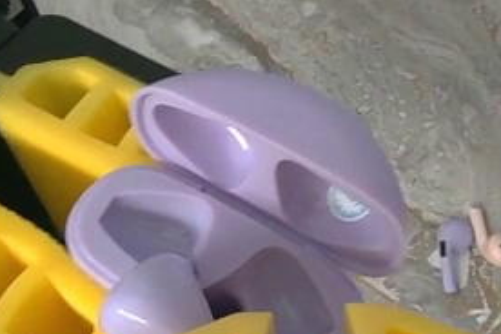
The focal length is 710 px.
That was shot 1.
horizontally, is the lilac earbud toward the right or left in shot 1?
Right.
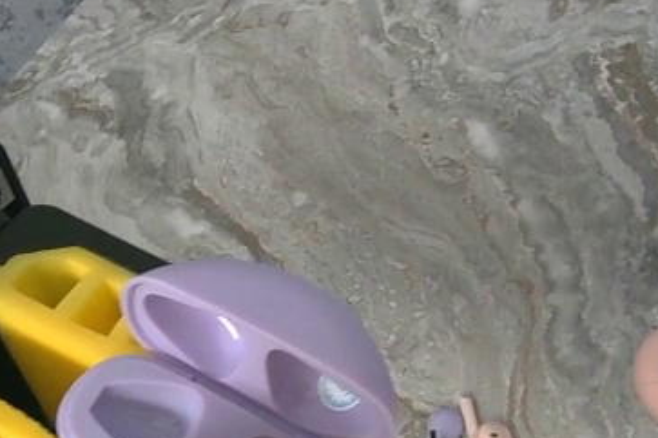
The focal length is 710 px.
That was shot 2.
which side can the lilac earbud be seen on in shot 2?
Right.
